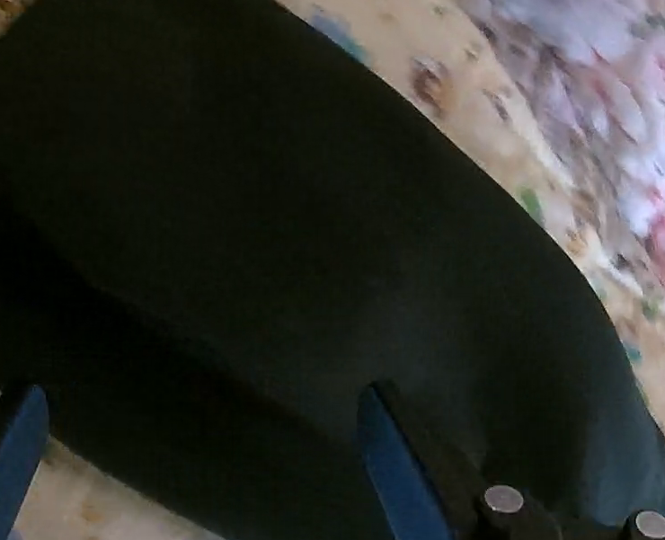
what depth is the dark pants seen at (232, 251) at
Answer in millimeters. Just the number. 152
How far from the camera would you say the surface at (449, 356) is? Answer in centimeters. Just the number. 19
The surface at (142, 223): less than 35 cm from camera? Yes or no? Yes.
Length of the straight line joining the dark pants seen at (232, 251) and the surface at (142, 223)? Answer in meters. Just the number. 0.03
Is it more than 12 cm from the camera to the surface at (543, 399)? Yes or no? Yes.
